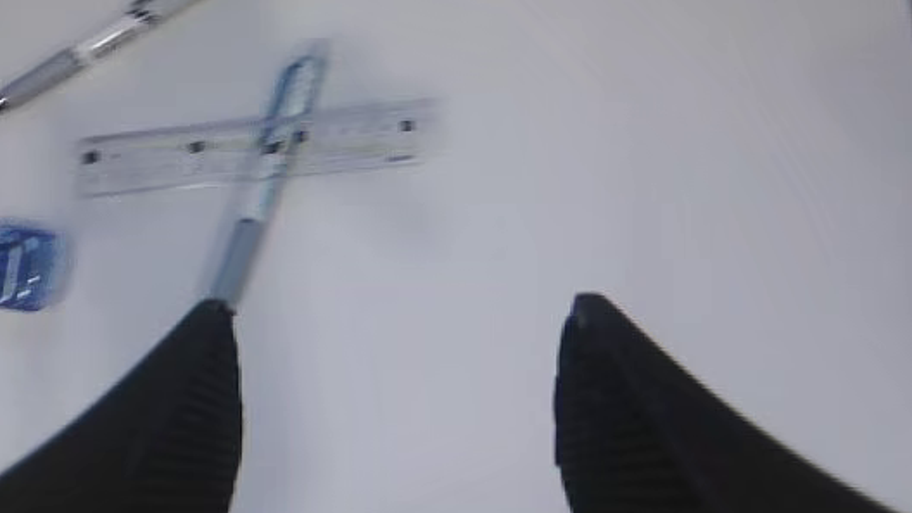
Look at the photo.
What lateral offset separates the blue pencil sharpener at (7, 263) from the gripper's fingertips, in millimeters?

left by 164 millimeters

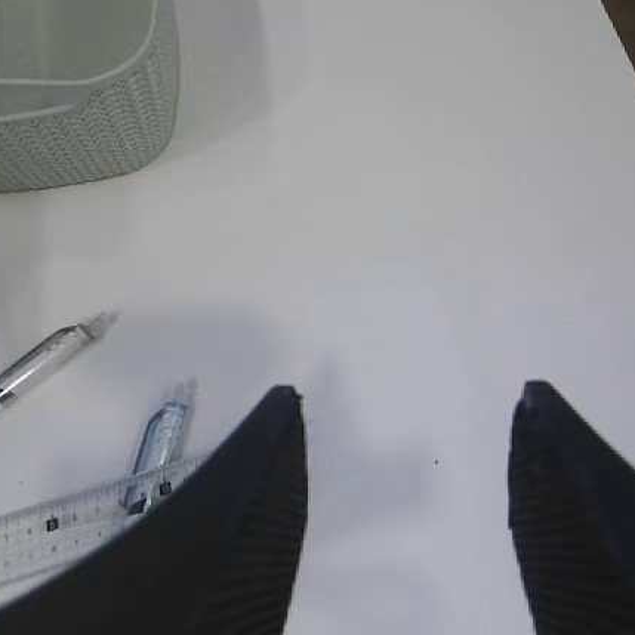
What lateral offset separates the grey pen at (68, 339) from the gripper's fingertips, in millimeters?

left by 160 millimeters

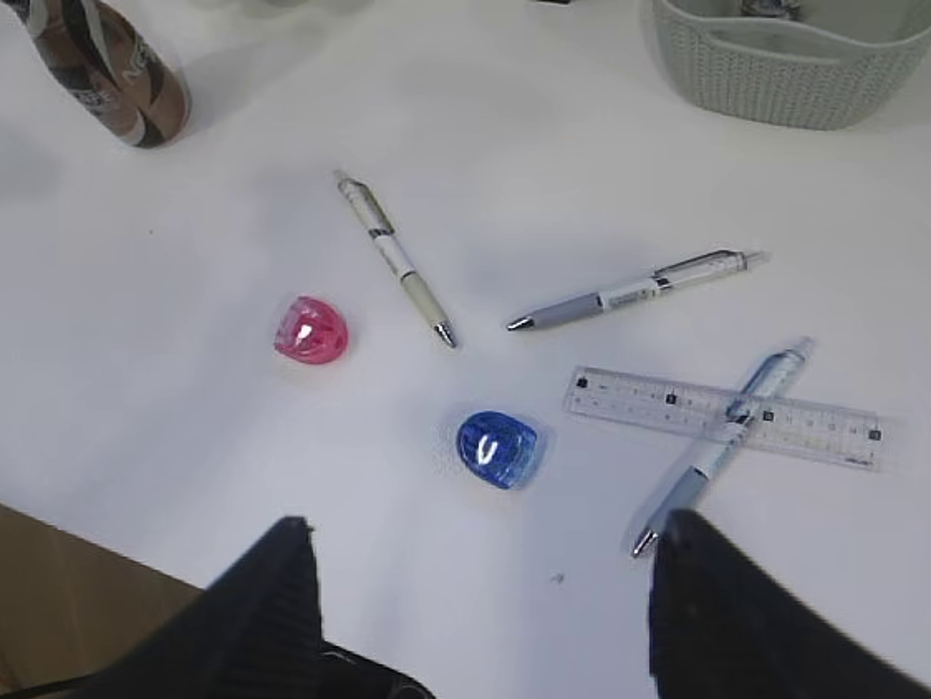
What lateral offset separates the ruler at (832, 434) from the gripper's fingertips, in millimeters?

right by 183 millimeters

